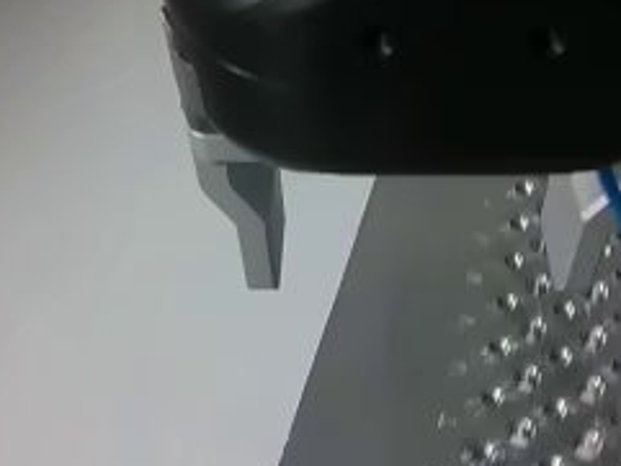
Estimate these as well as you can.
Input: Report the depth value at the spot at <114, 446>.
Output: 96 cm
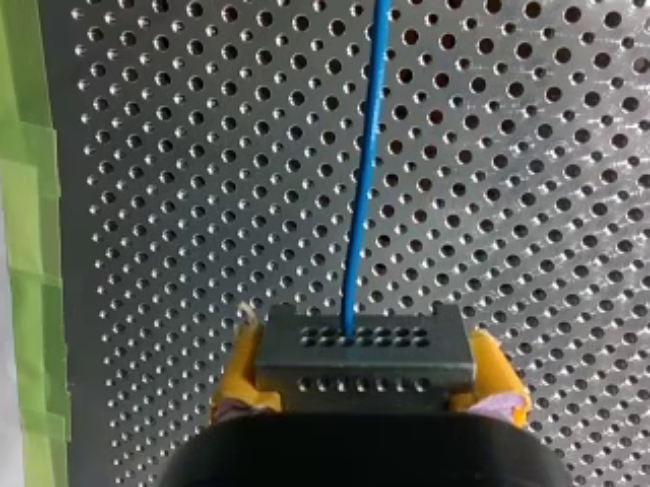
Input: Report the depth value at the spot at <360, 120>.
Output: 35 cm
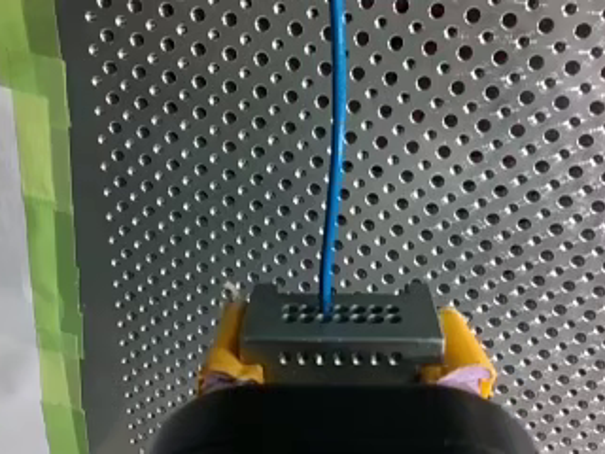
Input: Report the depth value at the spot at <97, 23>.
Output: 37 cm
